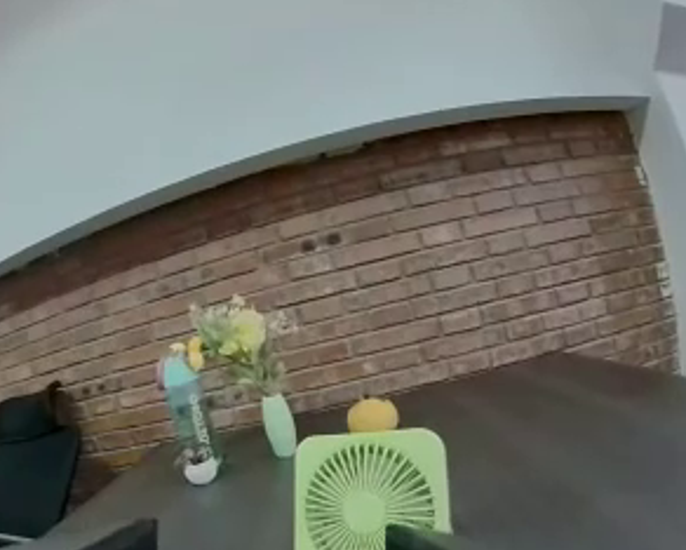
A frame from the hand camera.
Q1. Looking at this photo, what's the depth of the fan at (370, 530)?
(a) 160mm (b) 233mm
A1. b

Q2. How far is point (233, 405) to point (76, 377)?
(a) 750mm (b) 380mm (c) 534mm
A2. c

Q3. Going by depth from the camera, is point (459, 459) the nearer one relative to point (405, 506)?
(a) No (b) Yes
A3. a

